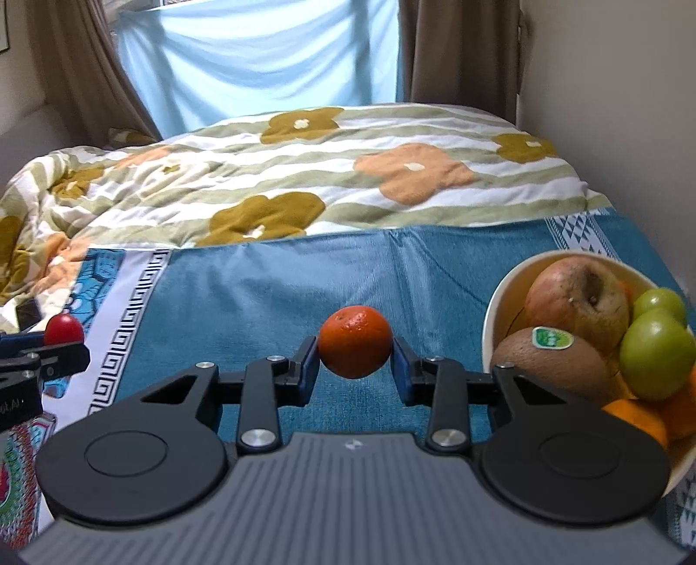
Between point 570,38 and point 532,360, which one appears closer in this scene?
point 532,360

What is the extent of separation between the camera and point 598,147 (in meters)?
0.765

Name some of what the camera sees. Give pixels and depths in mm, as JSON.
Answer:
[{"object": "round orange tangerine", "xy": [356, 341], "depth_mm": 124}, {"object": "bed", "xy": [435, 278], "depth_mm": 255}, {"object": "crowded bowl", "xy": [494, 304], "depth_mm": 190}]

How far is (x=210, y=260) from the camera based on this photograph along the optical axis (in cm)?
28.9

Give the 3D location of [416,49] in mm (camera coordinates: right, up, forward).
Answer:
(262, 888, 1094)

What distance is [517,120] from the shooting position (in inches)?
47.59

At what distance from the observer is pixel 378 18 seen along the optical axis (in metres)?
1.117

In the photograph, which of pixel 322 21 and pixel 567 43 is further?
pixel 322 21

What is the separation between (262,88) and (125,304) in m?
1.354

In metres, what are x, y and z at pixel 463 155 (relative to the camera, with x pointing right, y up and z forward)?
(0.302, 0.303, 0.811)

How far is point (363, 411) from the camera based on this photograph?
0.182 metres

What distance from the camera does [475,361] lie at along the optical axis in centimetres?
19.7

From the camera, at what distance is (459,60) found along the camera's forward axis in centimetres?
110.8

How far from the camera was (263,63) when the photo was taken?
120.8 centimetres

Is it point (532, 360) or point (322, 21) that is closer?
point (532, 360)

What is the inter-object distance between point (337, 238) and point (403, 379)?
208 millimetres

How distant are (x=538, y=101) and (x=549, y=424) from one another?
1382 millimetres

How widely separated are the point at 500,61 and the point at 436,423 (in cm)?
151.0
